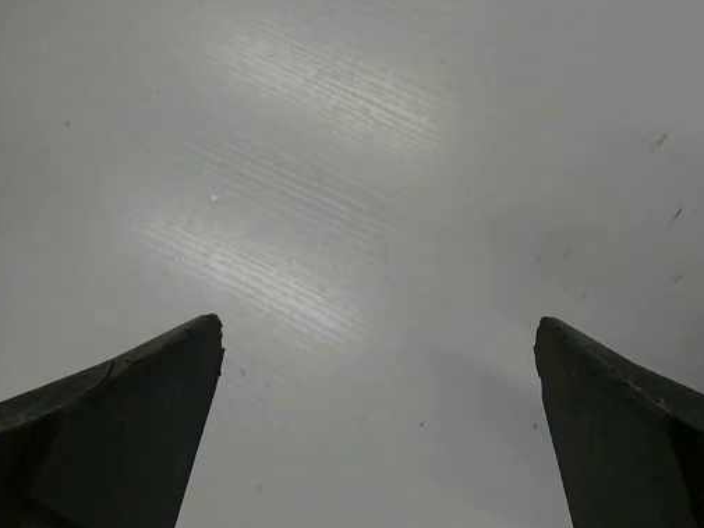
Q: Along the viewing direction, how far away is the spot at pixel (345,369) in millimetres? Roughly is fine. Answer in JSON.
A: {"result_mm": 298}
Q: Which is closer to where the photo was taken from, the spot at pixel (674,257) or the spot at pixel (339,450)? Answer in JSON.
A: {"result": "spot at pixel (674,257)"}
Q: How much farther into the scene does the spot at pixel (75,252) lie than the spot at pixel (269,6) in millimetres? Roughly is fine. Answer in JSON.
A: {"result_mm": 50}
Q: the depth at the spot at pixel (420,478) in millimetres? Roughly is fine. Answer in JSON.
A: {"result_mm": 289}
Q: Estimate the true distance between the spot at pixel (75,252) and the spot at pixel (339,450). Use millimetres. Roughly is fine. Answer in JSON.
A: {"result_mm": 200}
